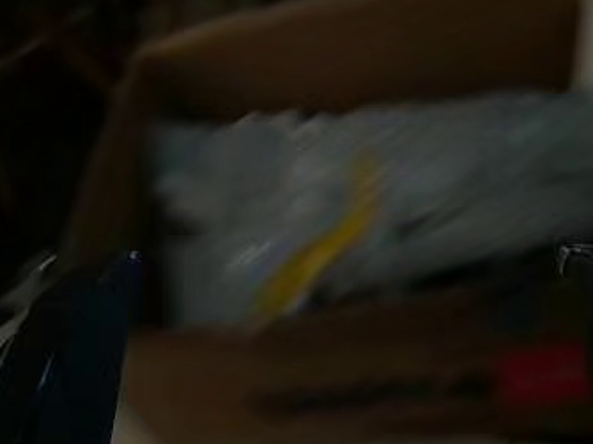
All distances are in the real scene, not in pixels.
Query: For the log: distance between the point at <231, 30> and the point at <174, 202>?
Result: Somewhere around 15.5 cm.
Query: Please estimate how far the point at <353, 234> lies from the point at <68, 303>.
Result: Just about 27.2 cm.
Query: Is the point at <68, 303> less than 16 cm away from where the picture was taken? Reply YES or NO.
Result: YES
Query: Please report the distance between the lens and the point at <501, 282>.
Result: Roughly 35.0 cm from the viewpoint.
